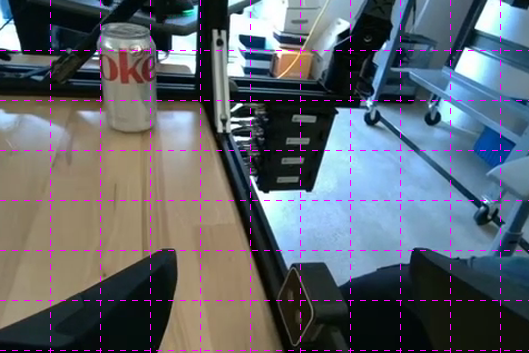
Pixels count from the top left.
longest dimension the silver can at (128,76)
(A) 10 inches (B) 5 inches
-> (B)
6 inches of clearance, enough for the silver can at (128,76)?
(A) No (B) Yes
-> (B)
